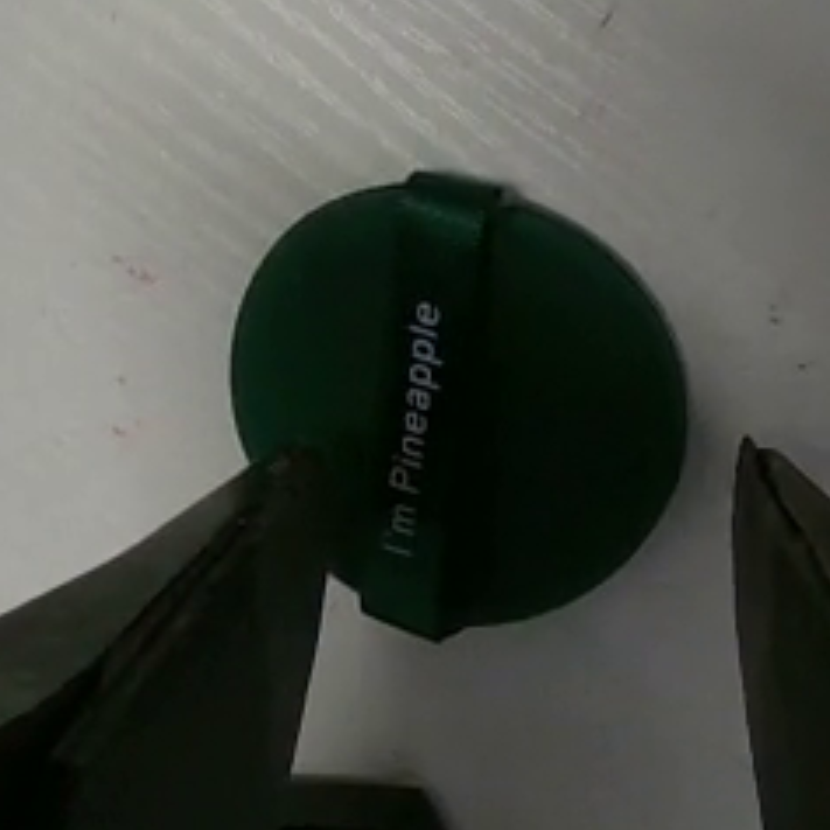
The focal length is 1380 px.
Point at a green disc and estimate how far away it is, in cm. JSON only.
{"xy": [439, 337], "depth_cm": 14.7}
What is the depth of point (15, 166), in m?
0.157
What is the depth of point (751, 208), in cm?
14.2
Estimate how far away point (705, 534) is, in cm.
15.7
